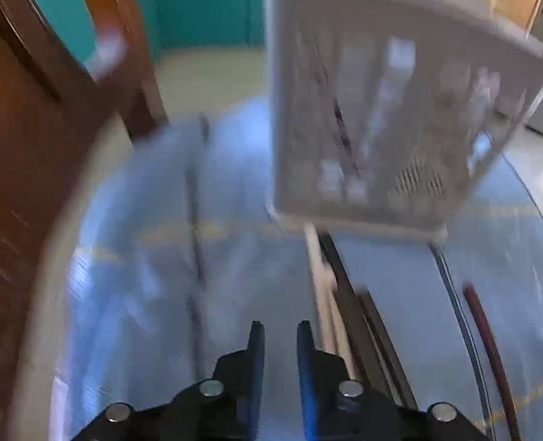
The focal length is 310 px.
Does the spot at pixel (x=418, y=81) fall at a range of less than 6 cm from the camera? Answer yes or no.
no
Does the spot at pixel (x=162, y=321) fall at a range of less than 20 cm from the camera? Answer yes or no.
yes
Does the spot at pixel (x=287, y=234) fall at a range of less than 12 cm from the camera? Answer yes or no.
no
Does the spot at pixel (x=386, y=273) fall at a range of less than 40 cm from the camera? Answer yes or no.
yes
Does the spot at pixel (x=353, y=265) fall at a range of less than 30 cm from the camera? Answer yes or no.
yes
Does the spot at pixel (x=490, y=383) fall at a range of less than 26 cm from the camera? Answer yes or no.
yes
